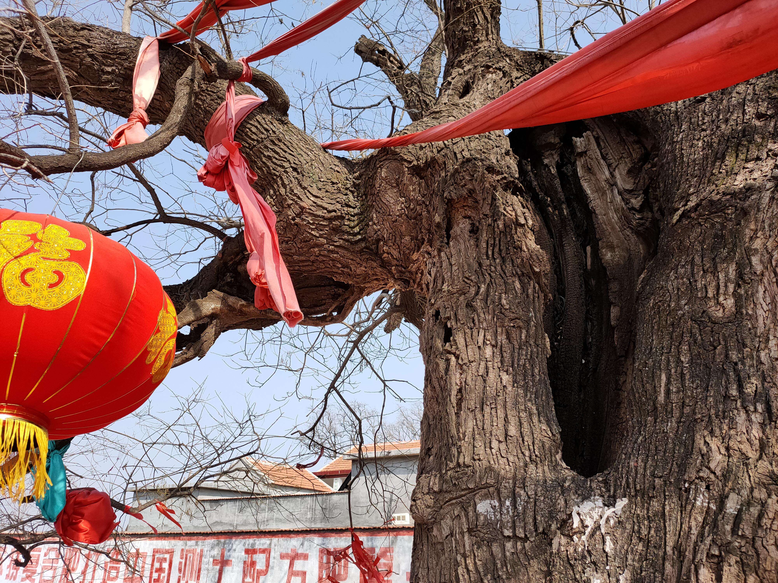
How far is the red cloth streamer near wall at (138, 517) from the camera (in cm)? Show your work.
Opposite edges: (123, 508), (157, 530)
Real size ≈ 23.9 cm
Apparent size = √((157 − 123)² + (530 − 508)²) = 40 px
Focal length ≈ 600 px
Distance from the camera = focal length × real size ÷ apparent size = 600 × 23.9 ÷ 40 = 358.5 cm
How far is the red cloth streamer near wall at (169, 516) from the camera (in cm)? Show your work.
Opposite edges: (155, 504), (183, 530)
Real size ≈ 25.9 cm
Apparent size = √((183 − 155)² + (530 − 504)²) = 38 px
Distance from the camera = focal length × real size ÷ apparent size = 600 × 25.9 ÷ 38 = 408.9 cm
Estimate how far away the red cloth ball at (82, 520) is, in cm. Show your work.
Opposite edges: (54, 524), (118, 524)
Real size ≈ 28.5 cm
Apparent size = 118 − 54 = 64 px
Distance from the camera = focal length × real size ÷ apparent size = 600 × 28.5 ÷ 64 = 267.2 cm
